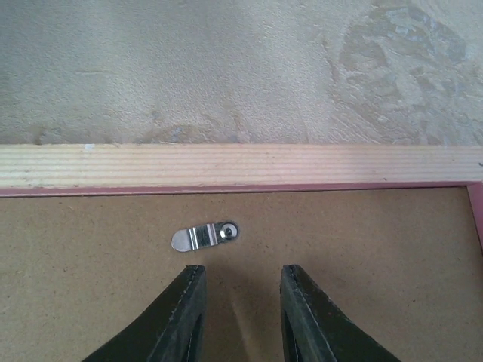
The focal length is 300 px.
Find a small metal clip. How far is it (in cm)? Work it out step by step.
Pixel: (207, 235)
Edge pixels: (171, 244), (238, 228)
Size in the image = sqrt((238 - 171)**2 + (244 - 228)**2) = 69 px
Physical size ~ 2.5 cm
Depth = focal length * physical size / size in the image = 300 * 2.5 / 69 = 10.9 cm
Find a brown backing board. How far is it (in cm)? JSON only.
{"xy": [395, 254], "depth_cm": 11.9}
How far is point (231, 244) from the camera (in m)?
0.109
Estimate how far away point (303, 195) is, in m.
0.118
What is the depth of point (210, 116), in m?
0.127
